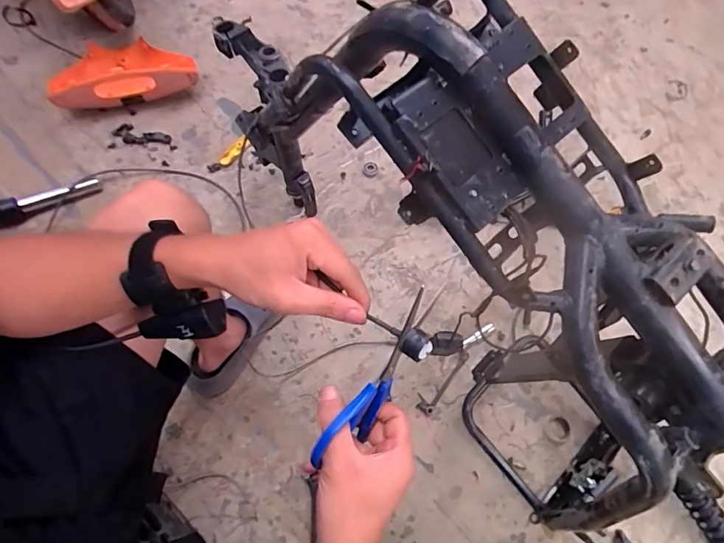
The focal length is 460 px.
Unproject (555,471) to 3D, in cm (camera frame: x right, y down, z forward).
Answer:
(34.8, 35.9, 82.7)

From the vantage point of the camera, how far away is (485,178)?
0.414 m

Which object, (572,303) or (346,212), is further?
(346,212)

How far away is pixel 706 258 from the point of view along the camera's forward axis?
16.58 inches

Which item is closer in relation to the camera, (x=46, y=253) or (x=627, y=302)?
(x=46, y=253)

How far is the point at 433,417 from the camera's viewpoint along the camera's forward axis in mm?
835

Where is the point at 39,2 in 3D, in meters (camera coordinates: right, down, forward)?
(-0.766, -0.638, 1.091)

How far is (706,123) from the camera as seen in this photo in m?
1.185

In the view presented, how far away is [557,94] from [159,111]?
87.1 centimetres

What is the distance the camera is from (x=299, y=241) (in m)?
0.327

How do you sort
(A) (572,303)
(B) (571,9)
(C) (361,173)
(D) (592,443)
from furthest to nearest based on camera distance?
1. (B) (571,9)
2. (C) (361,173)
3. (D) (592,443)
4. (A) (572,303)

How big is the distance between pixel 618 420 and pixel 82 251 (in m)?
0.474

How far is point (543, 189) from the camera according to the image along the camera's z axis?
42.3 centimetres

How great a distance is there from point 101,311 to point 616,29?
148.3cm

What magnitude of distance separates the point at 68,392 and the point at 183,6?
1088mm

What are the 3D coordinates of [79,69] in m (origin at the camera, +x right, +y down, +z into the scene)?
(-0.606, -0.434, 0.988)

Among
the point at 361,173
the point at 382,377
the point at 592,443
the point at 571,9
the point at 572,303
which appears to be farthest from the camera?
the point at 571,9

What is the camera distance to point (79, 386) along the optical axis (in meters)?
0.423

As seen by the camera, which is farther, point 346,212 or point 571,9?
point 571,9

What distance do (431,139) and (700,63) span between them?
131.3cm

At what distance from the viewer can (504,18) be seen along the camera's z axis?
466 millimetres

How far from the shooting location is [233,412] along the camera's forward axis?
80.1cm

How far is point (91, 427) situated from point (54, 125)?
2.681 ft
